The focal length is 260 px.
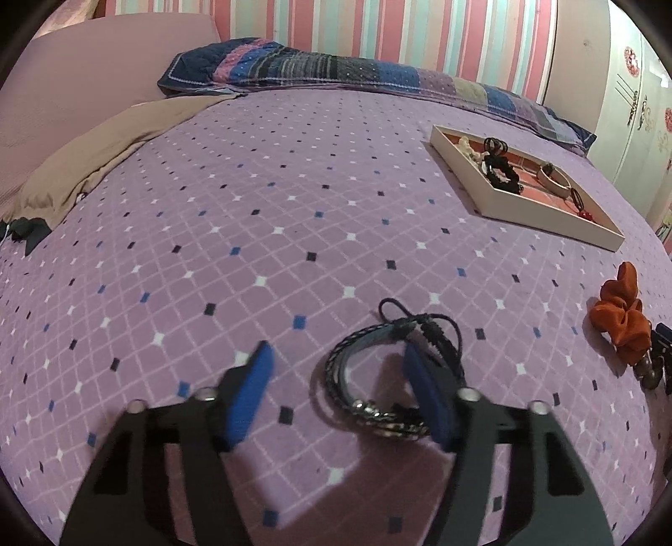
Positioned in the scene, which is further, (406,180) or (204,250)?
(406,180)

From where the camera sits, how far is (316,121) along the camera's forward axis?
17.14 inches

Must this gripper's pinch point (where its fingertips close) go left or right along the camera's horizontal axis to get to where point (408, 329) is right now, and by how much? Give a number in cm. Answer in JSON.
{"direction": "right", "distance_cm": 3.9}

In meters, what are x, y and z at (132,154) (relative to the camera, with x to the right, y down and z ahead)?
(-0.418, -0.247, 0.363)

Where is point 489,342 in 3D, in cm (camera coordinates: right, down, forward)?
(9.4, 4.1, 13.5)

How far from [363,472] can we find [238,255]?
0.153 m

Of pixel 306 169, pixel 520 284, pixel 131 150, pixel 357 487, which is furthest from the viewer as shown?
pixel 131 150

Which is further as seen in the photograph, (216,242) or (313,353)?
(216,242)

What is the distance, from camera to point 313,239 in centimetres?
18.8

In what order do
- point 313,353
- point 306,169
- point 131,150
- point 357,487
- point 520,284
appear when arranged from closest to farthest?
point 357,487
point 313,353
point 520,284
point 306,169
point 131,150

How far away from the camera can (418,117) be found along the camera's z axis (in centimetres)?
53.3

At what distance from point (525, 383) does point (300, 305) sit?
0.479ft

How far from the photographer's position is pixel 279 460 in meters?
0.089

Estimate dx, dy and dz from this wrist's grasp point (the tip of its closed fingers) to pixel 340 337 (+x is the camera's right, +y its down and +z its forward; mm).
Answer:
(2, -2, 4)

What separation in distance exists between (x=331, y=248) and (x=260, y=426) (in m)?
0.125

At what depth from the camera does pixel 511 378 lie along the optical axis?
0.118 m

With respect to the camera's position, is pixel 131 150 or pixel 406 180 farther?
pixel 131 150

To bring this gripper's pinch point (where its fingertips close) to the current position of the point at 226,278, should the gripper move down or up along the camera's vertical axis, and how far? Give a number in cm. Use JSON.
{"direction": "up", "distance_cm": 3.3}

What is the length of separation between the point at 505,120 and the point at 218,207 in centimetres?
122.5

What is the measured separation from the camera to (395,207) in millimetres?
230

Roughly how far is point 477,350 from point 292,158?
284 millimetres

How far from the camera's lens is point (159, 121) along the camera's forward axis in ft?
1.494

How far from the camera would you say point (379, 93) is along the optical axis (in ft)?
2.665

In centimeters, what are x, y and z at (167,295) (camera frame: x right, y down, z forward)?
(-11.1, 1.4, 14.3)

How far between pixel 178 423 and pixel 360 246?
158 millimetres

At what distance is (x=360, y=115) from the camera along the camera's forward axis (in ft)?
1.623

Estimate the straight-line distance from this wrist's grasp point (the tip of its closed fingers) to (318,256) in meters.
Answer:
0.067
